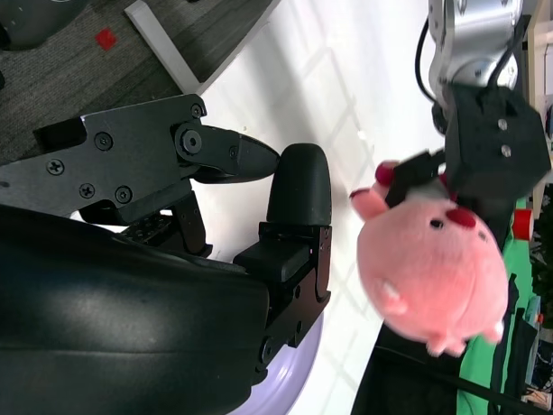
### What's the distance to the doll at pixel 431,272 from the camera position?
1: 24.8 centimetres
2: 5.6 centimetres
3: 11.8 centimetres
4: 52.1 centimetres
1: 24.8 centimetres

### Judging from the image, how far is the doll at pixel 431,272 from the surface at 438,295?
1.8 centimetres

### What distance is the surface at 468,57 from the camera at?
1: 16.7 centimetres
2: 42.8 centimetres
3: 10.4 centimetres
4: 26.7 centimetres
4: 26.7 centimetres

### How far is the surface at 469,76 away from the surface at 522,148?
1: 7.4 centimetres
2: 22.7 centimetres
3: 13.0 centimetres
1: 7.4 centimetres

### How far is the surface at 528,172 from me, looking through this camera?
1: 13.4 centimetres
2: 37.7 centimetres
3: 22.5 centimetres
4: 8.0 centimetres
3: 22.5 centimetres

